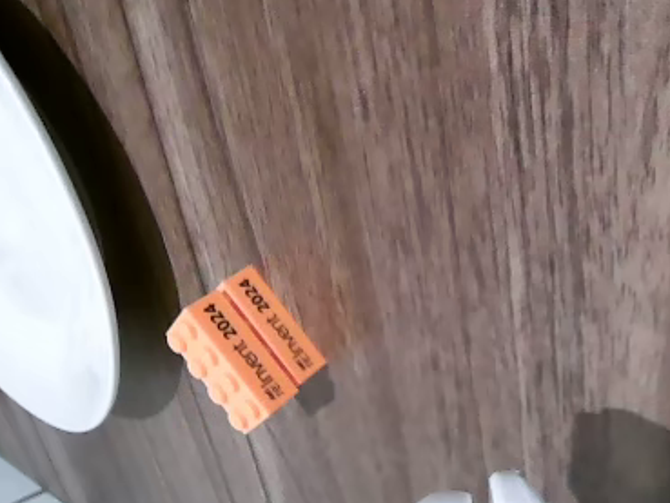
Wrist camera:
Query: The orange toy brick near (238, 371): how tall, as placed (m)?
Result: About 0.026 meters
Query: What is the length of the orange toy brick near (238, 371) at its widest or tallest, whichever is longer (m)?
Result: About 0.034 meters
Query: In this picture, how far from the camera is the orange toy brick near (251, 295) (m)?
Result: About 0.173 meters
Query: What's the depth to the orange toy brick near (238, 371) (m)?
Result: About 0.159 meters
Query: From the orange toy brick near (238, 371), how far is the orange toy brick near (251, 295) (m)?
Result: About 0.023 meters
